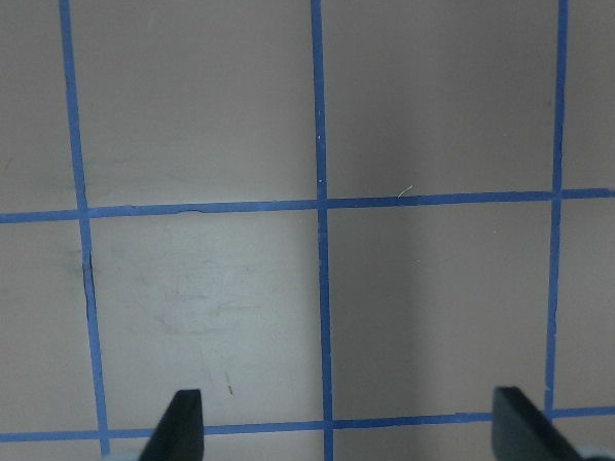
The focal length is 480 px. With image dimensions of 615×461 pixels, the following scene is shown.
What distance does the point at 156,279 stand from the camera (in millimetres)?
488

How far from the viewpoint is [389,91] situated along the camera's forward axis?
1.533ft

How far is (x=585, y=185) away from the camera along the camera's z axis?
0.484 m

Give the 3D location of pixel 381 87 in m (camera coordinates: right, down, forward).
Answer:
(0.072, -0.140, 0.467)

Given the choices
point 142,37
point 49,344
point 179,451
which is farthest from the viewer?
point 49,344

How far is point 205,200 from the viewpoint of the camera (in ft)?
1.568

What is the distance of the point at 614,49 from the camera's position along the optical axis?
0.466 meters

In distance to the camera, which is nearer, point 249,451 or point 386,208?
point 386,208

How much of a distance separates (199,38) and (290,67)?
0.092m

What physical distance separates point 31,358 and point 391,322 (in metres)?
0.377

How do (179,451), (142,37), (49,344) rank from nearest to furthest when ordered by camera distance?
(179,451), (142,37), (49,344)

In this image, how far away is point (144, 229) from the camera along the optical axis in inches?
18.93

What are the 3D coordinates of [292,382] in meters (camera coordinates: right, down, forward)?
(-0.016, 0.161, 0.505)

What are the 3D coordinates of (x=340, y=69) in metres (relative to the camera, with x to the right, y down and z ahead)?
(0.033, -0.157, 0.463)

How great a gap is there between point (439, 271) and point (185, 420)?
1.320 feet

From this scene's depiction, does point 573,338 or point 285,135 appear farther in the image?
point 573,338

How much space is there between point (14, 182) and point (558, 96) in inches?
21.57

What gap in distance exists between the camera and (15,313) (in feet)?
1.606

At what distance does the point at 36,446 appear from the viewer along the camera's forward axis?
0.509m

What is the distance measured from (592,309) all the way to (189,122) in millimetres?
459

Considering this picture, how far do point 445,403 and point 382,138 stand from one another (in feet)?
0.952

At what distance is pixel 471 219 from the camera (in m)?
0.486
